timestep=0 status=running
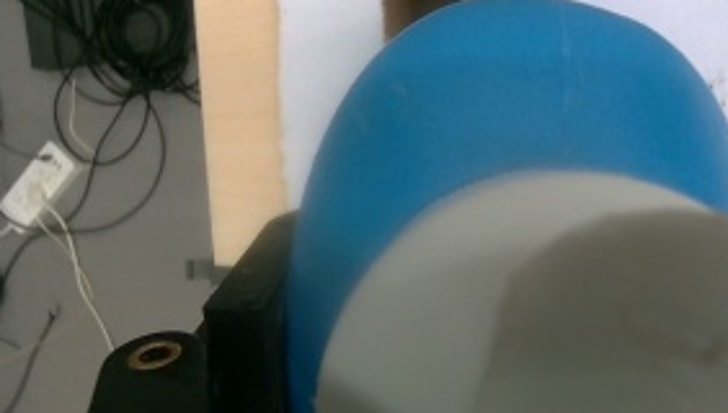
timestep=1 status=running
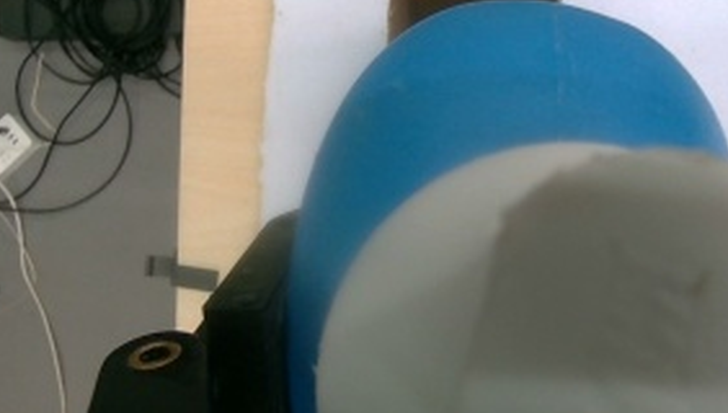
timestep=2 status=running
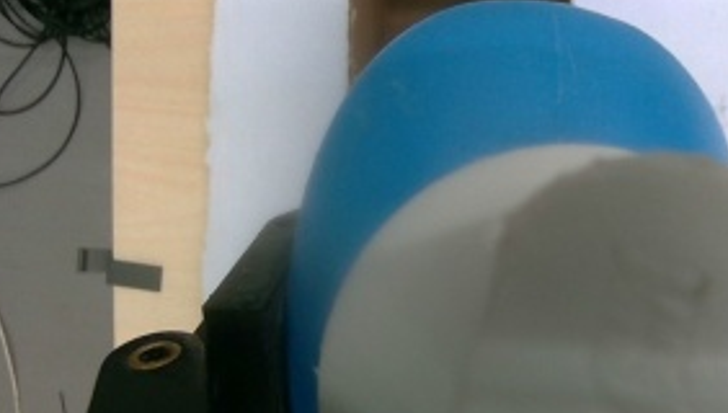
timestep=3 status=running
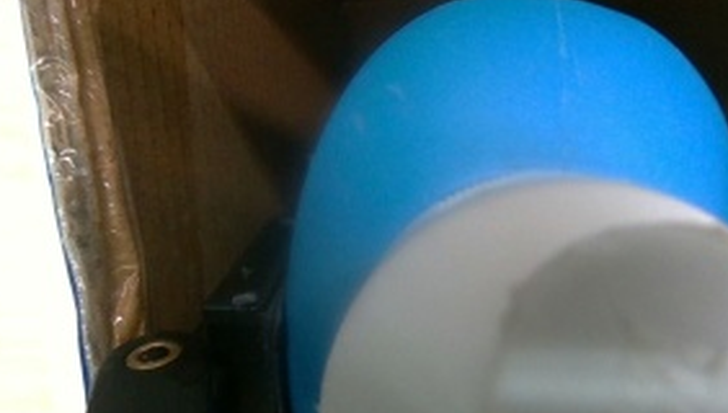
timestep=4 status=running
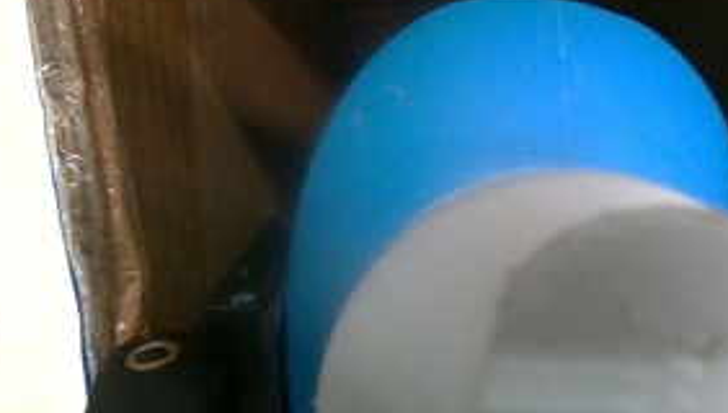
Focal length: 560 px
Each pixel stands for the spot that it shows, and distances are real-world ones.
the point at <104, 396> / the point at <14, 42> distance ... 0.25 m.
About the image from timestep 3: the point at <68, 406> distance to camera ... 0.30 m.
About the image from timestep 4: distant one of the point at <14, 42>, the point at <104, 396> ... The point at <14, 42>.
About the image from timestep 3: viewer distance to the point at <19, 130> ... 0.27 m.
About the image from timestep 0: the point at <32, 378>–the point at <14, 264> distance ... 0.29 m.
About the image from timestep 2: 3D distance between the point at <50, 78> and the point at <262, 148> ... 1.00 m.
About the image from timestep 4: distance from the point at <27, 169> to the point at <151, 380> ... 0.25 m.
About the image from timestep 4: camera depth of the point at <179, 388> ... 0.07 m.
